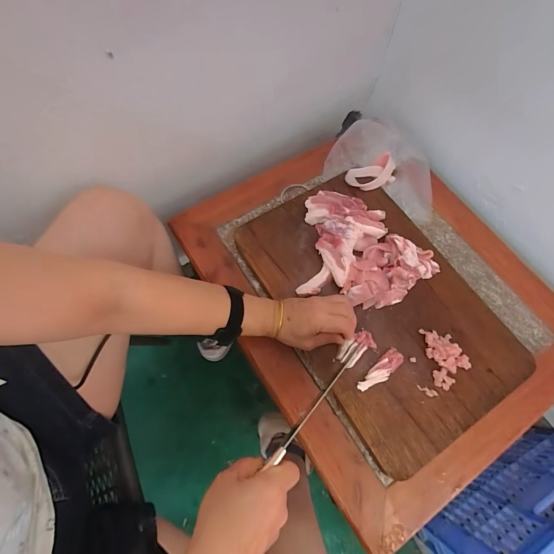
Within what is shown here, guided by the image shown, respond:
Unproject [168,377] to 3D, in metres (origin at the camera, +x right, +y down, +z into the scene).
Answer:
(-0.326, 0.302, 0.918)

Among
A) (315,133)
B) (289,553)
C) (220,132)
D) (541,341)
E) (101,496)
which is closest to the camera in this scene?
(289,553)

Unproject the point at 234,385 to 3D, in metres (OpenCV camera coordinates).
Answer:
(-0.130, 0.335, 0.945)

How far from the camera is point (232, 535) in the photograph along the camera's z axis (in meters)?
0.252

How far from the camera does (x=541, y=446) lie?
721 mm

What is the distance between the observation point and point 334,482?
1.441 ft

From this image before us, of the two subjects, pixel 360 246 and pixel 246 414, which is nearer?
pixel 360 246

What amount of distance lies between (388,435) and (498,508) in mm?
406

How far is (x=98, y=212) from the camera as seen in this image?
47.9 cm

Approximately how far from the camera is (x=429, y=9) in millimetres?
628

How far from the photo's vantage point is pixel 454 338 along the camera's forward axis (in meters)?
0.491

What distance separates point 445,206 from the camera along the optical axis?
64.2 cm

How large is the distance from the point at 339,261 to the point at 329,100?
539mm

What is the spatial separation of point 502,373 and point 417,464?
0.197 m

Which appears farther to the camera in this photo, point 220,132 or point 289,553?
point 220,132

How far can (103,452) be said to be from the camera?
0.491 m

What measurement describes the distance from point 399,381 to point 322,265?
215 millimetres

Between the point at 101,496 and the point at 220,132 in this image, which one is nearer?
the point at 101,496

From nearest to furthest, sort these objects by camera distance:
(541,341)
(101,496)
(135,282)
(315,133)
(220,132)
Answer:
(135,282) → (101,496) → (541,341) → (220,132) → (315,133)

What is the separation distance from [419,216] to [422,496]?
469 millimetres

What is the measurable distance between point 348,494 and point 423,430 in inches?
5.46

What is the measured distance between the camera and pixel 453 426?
1.445ft

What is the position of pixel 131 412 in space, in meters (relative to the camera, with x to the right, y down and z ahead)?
(-0.404, 0.376, 0.852)
